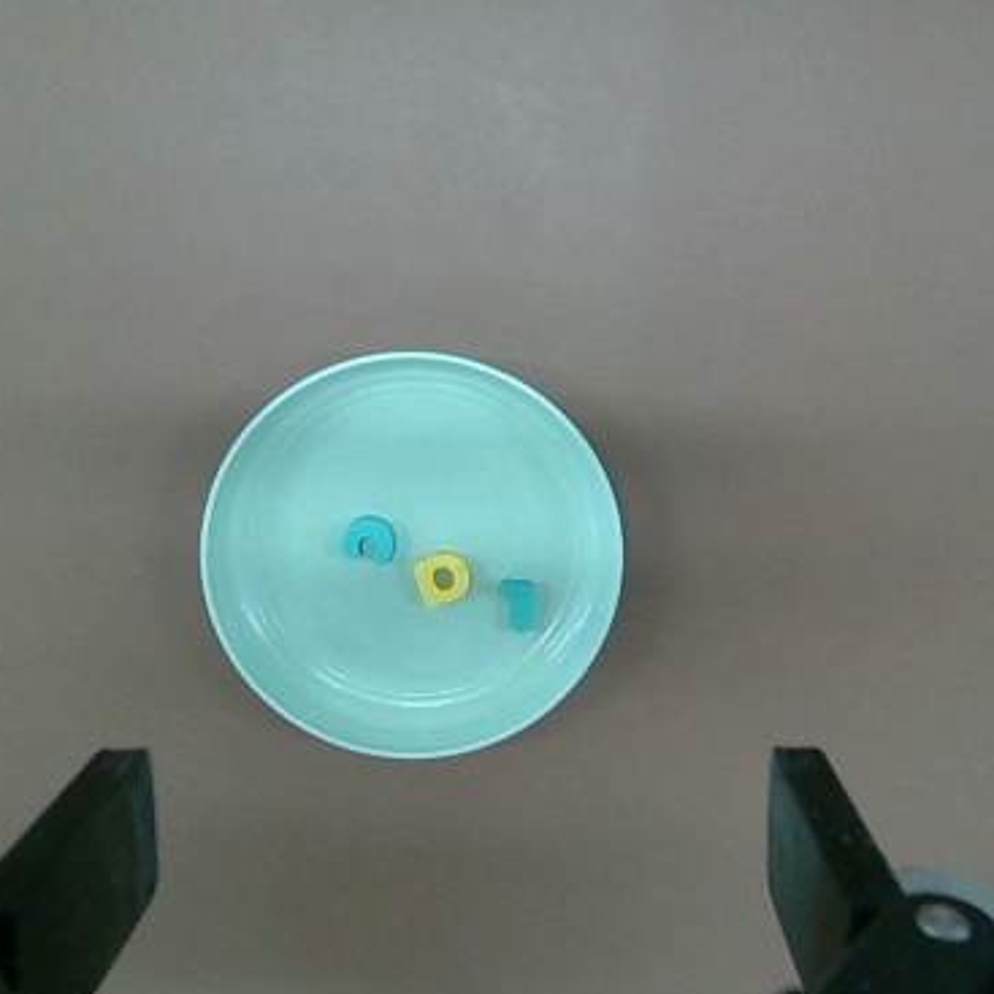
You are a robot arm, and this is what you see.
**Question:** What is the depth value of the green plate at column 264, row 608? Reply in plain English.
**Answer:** Looks like 51.0 centimeters.

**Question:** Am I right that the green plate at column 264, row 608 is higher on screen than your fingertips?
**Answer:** Yes.

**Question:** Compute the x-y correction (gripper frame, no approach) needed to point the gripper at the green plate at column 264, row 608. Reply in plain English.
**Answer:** The gripper should go 12.0 centimeters left and 8.1 centimeters down.

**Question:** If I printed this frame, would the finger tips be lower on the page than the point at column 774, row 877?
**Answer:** No.

